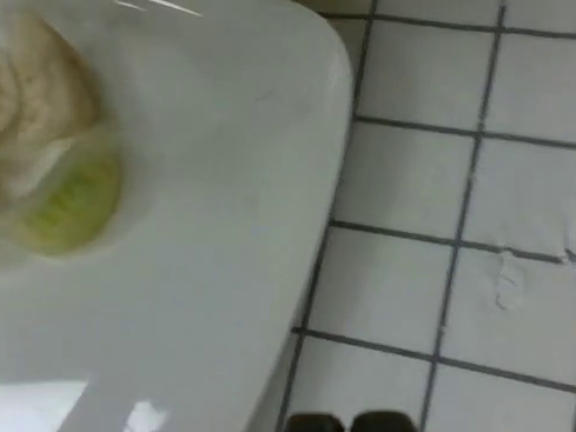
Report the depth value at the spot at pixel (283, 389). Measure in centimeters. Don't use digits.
thirty-six centimetres
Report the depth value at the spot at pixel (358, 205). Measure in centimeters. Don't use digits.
thirty-seven centimetres
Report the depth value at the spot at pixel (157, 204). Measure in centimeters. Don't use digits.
forty centimetres
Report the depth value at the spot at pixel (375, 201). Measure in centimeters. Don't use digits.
thirty-seven centimetres
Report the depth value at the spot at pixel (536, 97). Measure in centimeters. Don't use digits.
thirty-six centimetres
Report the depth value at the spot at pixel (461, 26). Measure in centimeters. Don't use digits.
thirty-eight centimetres
